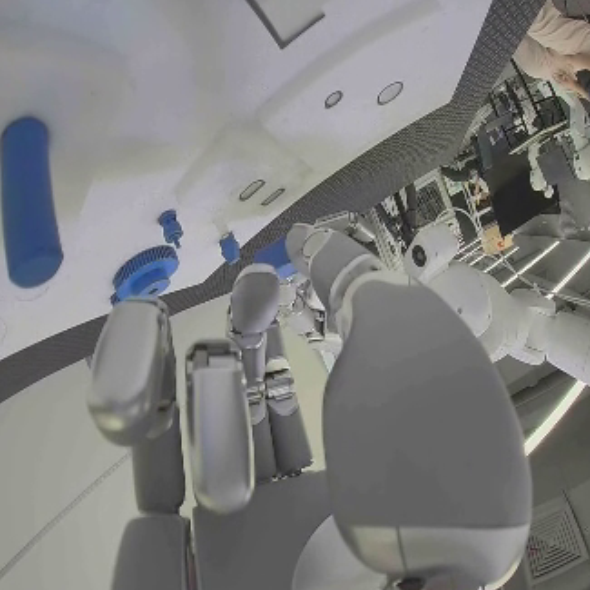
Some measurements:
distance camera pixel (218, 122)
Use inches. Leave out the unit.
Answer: 4.7
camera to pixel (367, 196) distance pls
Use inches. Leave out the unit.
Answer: 18.9
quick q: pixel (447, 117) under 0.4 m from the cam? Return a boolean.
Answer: True
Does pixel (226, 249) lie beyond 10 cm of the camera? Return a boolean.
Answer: True
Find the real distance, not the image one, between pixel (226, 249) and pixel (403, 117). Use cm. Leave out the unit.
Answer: 21.4
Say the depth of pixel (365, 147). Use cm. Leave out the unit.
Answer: 23.8
